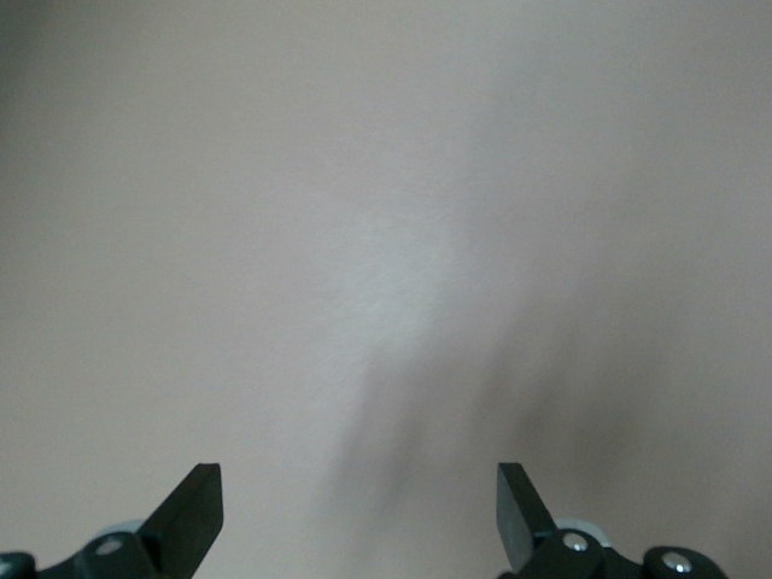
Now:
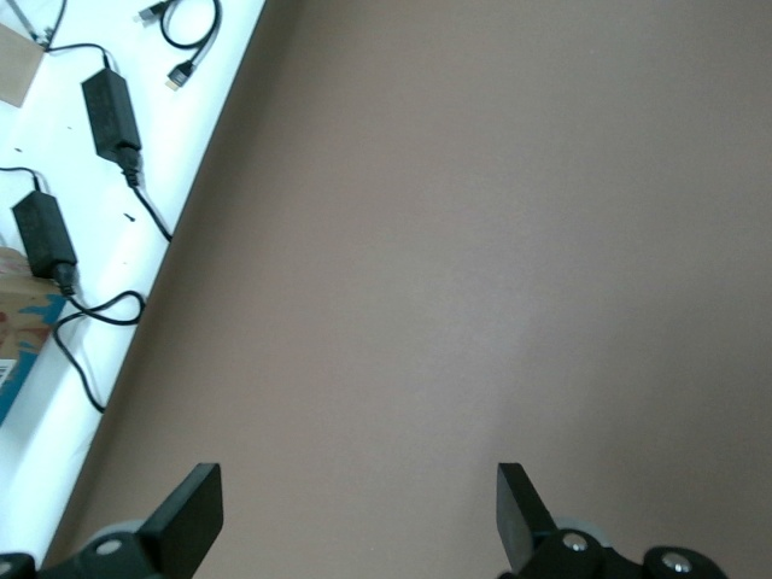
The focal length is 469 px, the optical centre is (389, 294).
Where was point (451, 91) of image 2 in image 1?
out of view
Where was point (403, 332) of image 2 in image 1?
[277, 325]
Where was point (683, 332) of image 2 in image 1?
[701, 327]
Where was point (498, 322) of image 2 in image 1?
[429, 311]
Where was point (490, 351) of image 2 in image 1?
[415, 357]
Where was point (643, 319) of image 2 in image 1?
[645, 307]
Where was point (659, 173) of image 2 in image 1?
[672, 86]
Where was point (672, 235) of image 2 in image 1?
[689, 182]
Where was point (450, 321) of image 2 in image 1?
[353, 308]
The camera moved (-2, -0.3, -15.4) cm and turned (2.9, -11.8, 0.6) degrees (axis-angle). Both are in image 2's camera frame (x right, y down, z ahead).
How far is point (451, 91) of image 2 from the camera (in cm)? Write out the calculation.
In image 1: out of view, so can't triangulate
Estimated depth ≈ 42.3 cm
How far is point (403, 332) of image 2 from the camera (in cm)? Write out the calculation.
In image 1: (277, 325)
Lens distortion: small
Corrected for the turn = (277, 325) rotated by (-2.9, 11.8, -0.6) degrees = (376, 349)
Disparity in x = 376 - 403 = -27 px
Pixels from centre = 376 - 389 = -13 px
Depth = (focal length × move right - pixels from centre × move ahead) / disparity = (469 × (-2) - (-13) × (-15.4)) / (-27) = (-938 - 200.2) / (-27) = -1138.2 / (-27) = 42.2 cm
